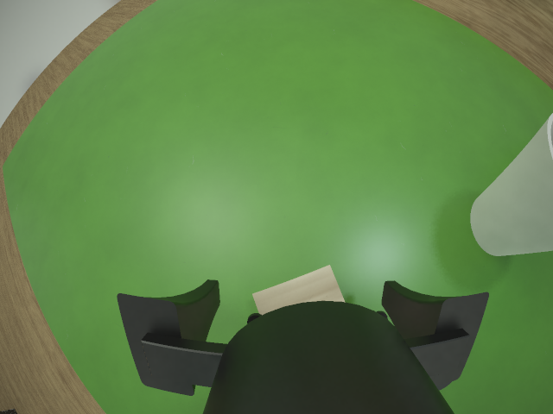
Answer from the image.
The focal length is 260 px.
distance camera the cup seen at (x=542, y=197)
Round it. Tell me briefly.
About 8 cm from the camera.
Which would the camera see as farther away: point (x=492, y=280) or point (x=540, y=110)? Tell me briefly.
Point (x=540, y=110) is the farther one.
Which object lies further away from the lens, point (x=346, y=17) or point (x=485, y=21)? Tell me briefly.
The more distant is point (x=485, y=21).
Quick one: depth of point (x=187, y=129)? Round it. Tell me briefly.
The depth is 23 cm.
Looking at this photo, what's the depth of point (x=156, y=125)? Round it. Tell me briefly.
Estimated at 24 cm.
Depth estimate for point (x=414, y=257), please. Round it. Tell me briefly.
Point (x=414, y=257) sits about 17 cm away.
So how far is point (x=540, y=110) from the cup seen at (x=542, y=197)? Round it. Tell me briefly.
Around 26 cm.
